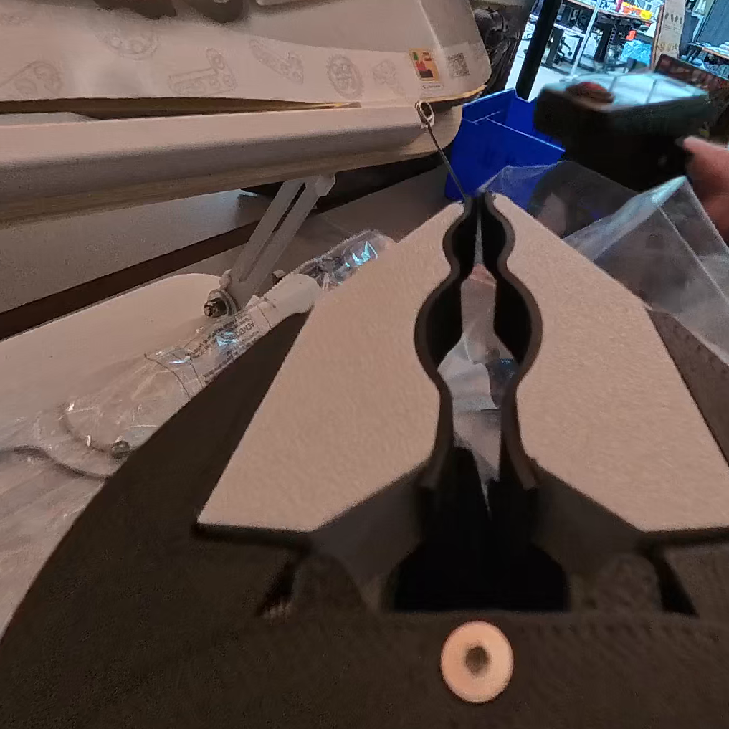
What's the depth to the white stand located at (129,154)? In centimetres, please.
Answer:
16.5 cm
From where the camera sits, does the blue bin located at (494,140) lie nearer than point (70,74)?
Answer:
no
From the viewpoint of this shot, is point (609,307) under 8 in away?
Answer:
yes
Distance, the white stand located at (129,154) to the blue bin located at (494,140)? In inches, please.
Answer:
18.5 in
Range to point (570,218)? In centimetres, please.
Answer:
31.6 cm
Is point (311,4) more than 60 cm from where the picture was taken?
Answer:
no
